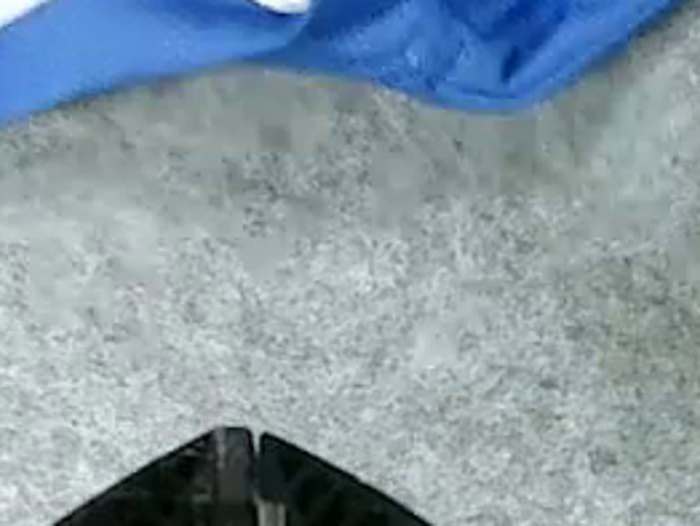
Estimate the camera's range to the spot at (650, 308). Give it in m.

0.191 metres

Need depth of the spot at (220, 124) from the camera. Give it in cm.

19.7 centimetres

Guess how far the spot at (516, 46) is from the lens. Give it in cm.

17.2 centimetres

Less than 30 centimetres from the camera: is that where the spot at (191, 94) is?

yep

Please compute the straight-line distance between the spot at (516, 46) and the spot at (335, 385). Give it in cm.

6.5 centimetres

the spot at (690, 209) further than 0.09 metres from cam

yep

